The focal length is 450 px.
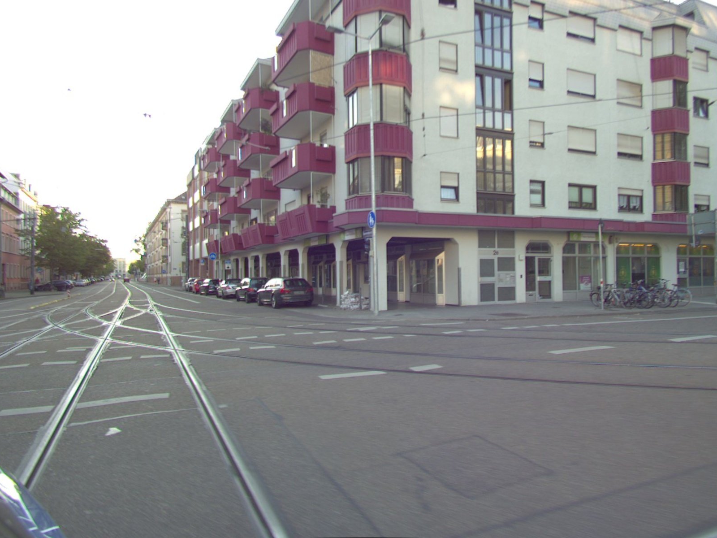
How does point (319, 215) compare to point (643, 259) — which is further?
point (643, 259)

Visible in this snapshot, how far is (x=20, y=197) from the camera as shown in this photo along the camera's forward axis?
67.8 m

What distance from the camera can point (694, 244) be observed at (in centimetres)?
2505

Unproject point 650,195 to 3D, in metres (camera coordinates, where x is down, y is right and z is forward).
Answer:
(-3.87, 15.75, 23.69)

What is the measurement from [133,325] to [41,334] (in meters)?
2.64

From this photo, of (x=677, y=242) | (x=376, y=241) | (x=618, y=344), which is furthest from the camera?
(x=677, y=242)

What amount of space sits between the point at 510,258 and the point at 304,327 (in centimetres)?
1141

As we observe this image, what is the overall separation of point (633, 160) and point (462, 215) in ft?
39.1

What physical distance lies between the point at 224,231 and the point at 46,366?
34279 millimetres

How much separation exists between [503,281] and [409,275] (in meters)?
4.60

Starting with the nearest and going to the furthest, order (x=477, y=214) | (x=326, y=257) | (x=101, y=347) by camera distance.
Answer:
(x=101, y=347), (x=477, y=214), (x=326, y=257)

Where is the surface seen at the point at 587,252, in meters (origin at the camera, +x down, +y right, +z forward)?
(-0.88, 12.37, 23.85)

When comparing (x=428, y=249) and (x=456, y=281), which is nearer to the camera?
(x=456, y=281)

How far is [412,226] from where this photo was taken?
18.5 meters

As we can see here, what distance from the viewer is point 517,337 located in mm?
10240

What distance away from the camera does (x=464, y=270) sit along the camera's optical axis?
19.4m

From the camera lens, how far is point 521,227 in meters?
19.4

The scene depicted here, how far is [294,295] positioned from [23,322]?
33.7 feet

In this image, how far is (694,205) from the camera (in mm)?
25007

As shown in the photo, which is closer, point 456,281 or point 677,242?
point 456,281

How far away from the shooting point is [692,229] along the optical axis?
21.1 m

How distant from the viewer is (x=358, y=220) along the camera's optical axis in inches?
670

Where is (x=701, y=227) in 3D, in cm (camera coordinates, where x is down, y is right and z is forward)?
(-192, 1629, 2083)
